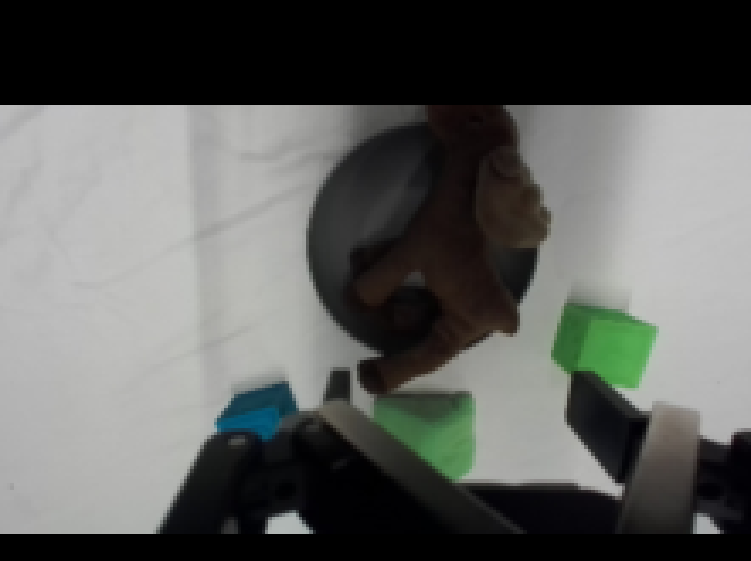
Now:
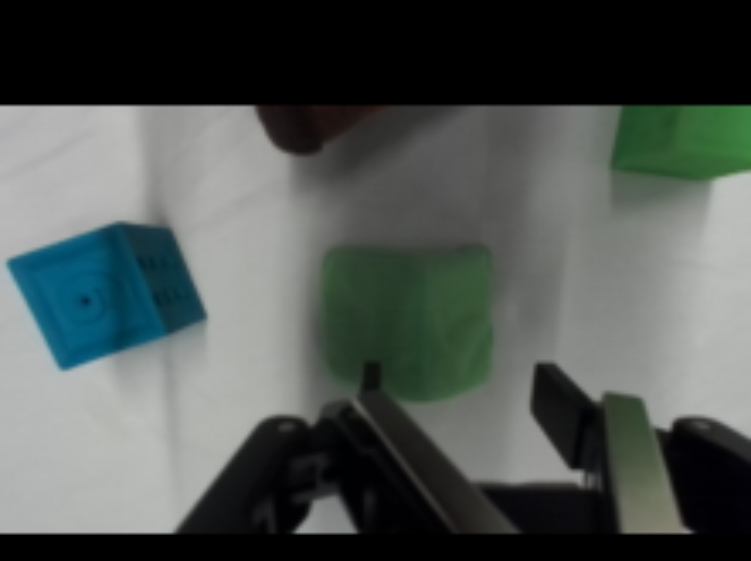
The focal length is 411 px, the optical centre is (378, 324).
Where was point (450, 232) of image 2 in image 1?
[452, 388]
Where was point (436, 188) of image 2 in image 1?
[445, 365]
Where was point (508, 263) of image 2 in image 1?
[485, 406]
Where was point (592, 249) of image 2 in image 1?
[537, 400]
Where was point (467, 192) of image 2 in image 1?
[463, 367]
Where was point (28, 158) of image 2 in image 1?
[209, 342]
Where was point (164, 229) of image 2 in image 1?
[286, 385]
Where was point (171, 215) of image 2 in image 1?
[288, 375]
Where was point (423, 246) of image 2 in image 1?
[435, 395]
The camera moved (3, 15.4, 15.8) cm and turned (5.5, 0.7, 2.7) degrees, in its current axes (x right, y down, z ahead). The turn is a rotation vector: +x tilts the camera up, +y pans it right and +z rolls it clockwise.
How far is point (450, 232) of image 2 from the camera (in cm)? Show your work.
Same point in image 1: (452, 388)
Lens distortion: small
With the camera's turn undone = (452, 388) rotated by (-5.5, -0.7, -2.7) degrees = (452, 425)
Shift in y = 425 - 232 = 193 px
Pixels from centre = 425 - 324 = 101 px
Depth = (focal length × move down - pixels from centre × move ahead) / shift = (411 × 15.4 - 101 × 15.8) / 193 = (6329.4 - 1595.8) / 193 = 4733.6 / 193 = 24.5 cm
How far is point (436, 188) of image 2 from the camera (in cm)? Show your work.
Same point in image 1: (445, 365)
Lens distortion: small
With the camera's turn undone = (445, 365) rotated by (-5.5, -0.7, -2.7) degrees = (444, 402)
Shift in y = 402 - 188 = 214 px
Pixels from centre = 402 - 324 = 78 px
Depth = (focal length × move down - pixels from centre × move ahead) / shift = (411 × 15.4 - 78 × 15.8) / 214 = (6329.4 - 1232.4) / 214 = 5097 / 214 = 23.8 cm
